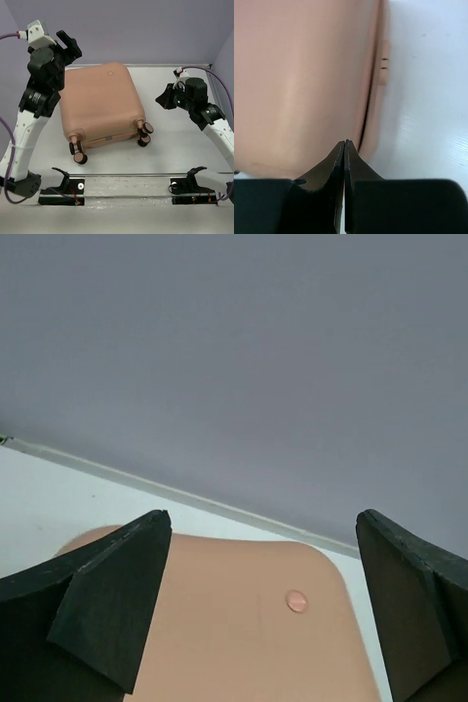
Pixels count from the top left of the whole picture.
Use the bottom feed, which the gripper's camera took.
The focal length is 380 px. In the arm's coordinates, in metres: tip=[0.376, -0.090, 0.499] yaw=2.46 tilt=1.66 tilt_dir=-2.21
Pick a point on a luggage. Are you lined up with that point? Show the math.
Luggage: at (246, 624)
Where the gripper would land if it went straight down: (146, 694)
Gap right in the picture ≈ 0.085 m
Gap up in the picture ≈ 0.074 m
Picture right, in the arm's axes = (cos(yaw), sin(yaw)) = (cos(2.46), sin(2.46)) = (-0.777, 0.630)
Picture up, in the arm's axes = (-sin(yaw), cos(yaw)) = (-0.630, -0.777)
Move = gap right × picture right + gap up × picture up = 0.085 × (-0.777, 0.630) + 0.074 × (-0.630, -0.777) = (-0.113, -0.004) m
Goal = tip + move = (0.376, -0.090) + (-0.113, -0.004) = (0.263, -0.094) m
Distance to move = √((-0.113)² + (-0.004)²) = 0.113 m
Lined up (within 0.02 m)? 0.113 ≥ 0.02, so no
